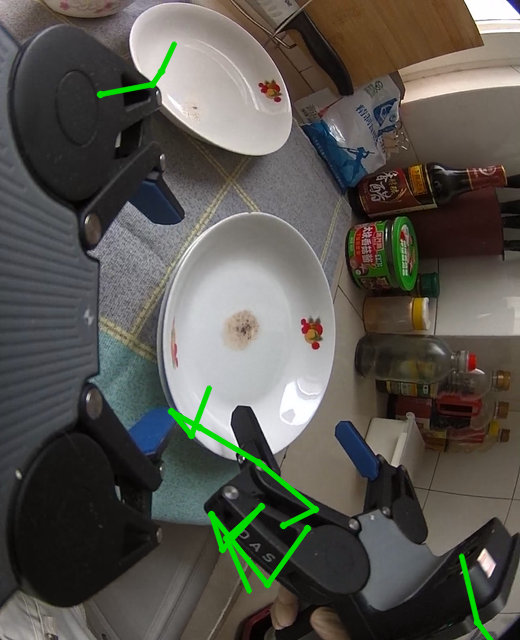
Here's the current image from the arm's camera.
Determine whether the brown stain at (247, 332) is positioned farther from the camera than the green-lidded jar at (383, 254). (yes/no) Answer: No.
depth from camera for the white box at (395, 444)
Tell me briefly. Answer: Roughly 40.5 cm from the viewpoint.
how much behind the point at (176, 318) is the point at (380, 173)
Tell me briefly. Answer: About 18.4 cm further away.
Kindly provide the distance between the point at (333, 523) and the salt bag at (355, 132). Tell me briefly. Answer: It's about 40.2 cm.
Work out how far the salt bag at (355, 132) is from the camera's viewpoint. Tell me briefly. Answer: Depth: 31.4 cm.
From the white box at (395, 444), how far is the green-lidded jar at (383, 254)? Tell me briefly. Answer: I'd say 29.3 cm.
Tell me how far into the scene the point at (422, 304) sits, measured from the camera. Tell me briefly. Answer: About 37.3 cm from the camera.
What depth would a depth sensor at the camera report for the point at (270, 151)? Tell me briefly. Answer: It's roughly 22.7 cm from the lens.
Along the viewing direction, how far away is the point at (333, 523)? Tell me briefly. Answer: That's 12.3 cm.
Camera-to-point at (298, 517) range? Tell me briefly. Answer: It's roughly 12.8 cm from the lens.
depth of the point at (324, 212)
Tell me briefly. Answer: Estimated at 34.8 cm.
